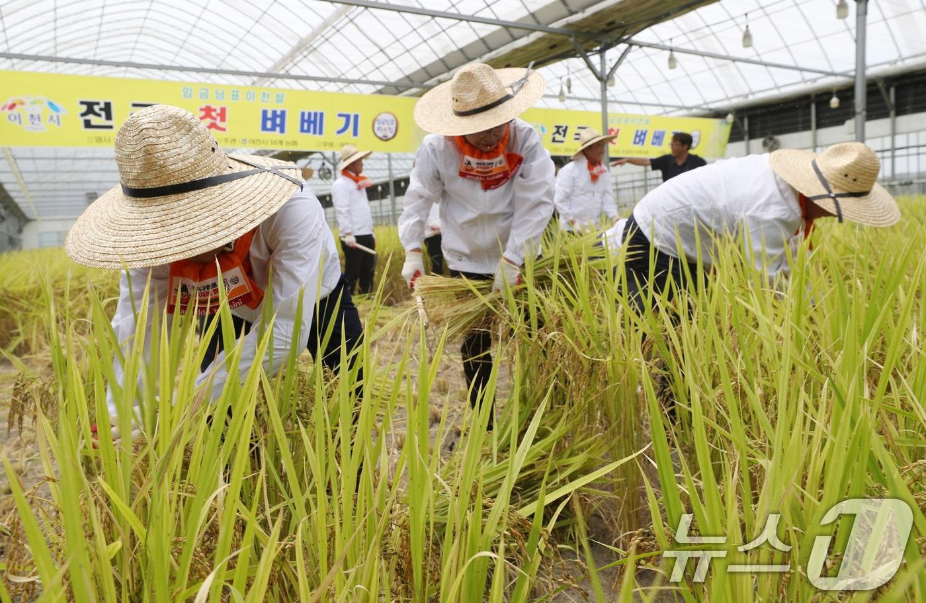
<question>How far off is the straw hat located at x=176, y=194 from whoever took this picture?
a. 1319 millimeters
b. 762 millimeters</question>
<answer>a</answer>
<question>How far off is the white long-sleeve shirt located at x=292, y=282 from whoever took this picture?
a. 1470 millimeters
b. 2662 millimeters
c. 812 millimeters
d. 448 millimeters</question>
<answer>a</answer>
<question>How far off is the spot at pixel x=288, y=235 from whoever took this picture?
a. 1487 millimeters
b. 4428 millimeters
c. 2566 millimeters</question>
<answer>a</answer>
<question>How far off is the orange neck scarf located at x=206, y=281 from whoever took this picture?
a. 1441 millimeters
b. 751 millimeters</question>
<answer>a</answer>
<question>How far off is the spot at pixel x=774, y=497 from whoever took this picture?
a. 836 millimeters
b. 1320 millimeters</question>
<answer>a</answer>
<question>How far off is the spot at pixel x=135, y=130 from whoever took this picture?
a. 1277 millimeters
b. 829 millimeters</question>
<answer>a</answer>
